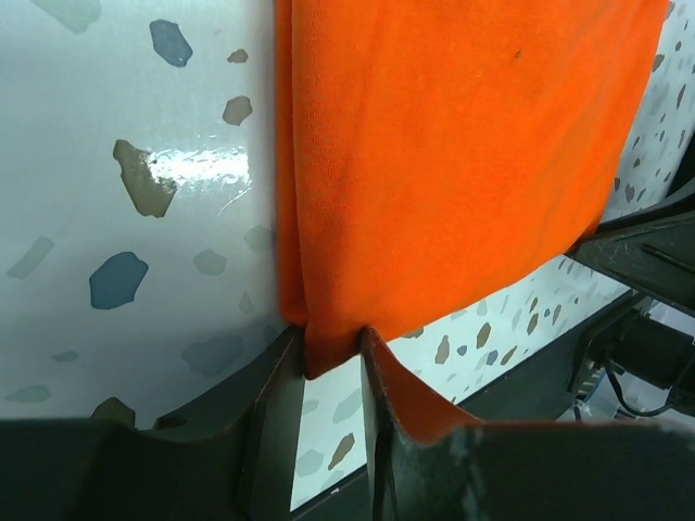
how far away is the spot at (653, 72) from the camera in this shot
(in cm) 27.4cm
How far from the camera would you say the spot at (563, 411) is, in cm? 45.2cm
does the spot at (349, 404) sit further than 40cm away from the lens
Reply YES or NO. NO
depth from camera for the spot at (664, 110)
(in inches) 12.4in
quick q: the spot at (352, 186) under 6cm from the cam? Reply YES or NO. NO
